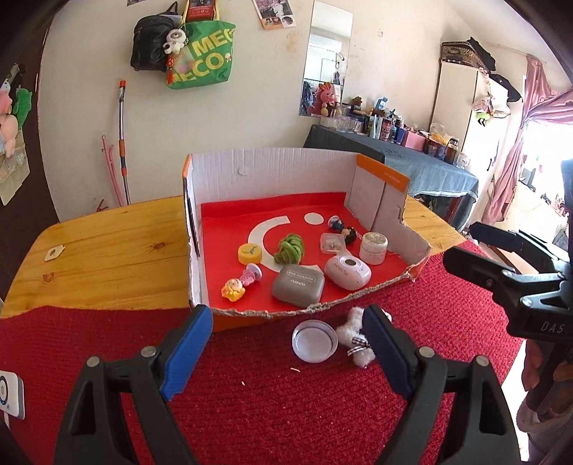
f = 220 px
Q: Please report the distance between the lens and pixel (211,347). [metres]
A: I'd say 0.172 m.
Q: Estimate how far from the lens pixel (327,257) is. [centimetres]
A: About 28.3 cm from the camera.
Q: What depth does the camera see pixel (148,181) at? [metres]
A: Pixel (148,181) sits about 1.072 m away.
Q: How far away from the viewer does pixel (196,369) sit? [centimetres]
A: It's roughly 15.3 cm from the lens.
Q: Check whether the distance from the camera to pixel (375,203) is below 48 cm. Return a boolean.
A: true
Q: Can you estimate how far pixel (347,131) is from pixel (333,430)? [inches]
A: About 55.4 in, straight-line.
